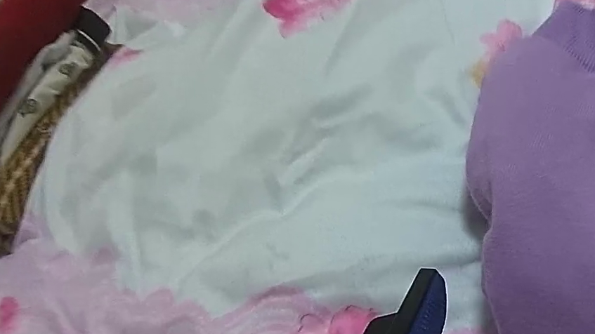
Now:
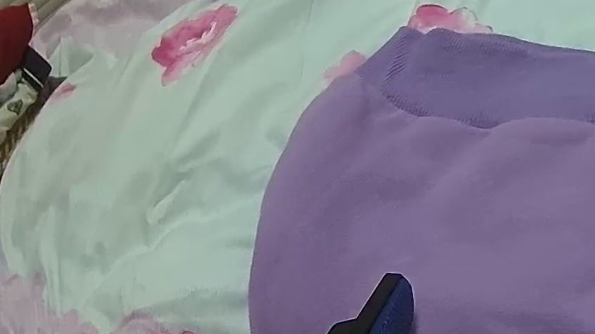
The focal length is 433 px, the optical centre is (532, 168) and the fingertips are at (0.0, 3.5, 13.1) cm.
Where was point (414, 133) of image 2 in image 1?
out of view
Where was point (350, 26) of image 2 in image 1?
out of view
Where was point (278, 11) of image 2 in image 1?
out of view
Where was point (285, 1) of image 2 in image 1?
out of view
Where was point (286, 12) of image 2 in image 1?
out of view
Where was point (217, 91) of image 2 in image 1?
[359, 45]
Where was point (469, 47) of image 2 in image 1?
out of view
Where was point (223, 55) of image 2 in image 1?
[362, 8]
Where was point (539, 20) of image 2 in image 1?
out of view
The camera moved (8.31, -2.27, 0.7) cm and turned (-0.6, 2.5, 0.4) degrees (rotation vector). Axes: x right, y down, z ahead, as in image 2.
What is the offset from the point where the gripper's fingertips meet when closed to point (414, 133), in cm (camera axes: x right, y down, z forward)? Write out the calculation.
Match in image 1: out of view, so can't triangulate
Depth ≈ 18.7 cm
Right of the camera ≈ -5.3 cm
Down from the camera ≈ -1.6 cm
Offset = (right, down, depth) − fingertips = (-5.3, -1.6, 18.7) − (0.0, 3.5, 13.1) = (-5.3, -5.1, 5.6) cm
Would the fingertips close on that exact spot? no
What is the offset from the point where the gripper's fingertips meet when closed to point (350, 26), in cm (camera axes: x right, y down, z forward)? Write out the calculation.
Match in image 1: out of view, so can't triangulate
Depth ≈ 25.7 cm
Right of the camera ≈ -12.0 cm
Down from the camera ≈ -9.4 cm
Offset = (right, down, depth) − fingertips = (-12.0, -9.4, 25.7) − (0.0, 3.5, 13.1) = (-12.0, -12.9, 12.6) cm
Would the fingertips close on that exact spot? no
